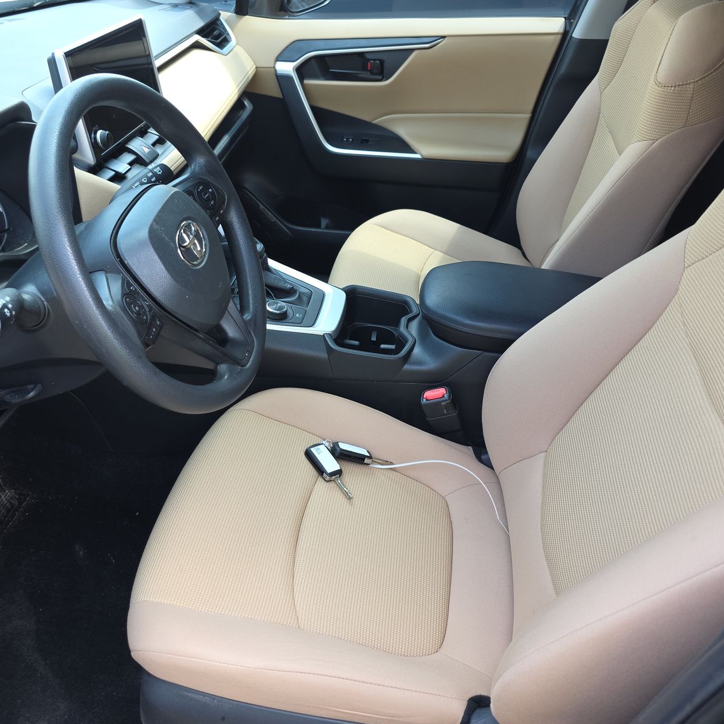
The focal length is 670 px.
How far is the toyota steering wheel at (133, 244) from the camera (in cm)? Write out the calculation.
Endpoints: (79, 78), (218, 410)
Physical size ≈ 39.8 cm
Size in pixels = √((218 - 79)² + (410 - 78)²) = 360 px
Depth = focal length · physical size / size in pixels = 670 · 39.8 / 360 = 74.1 cm
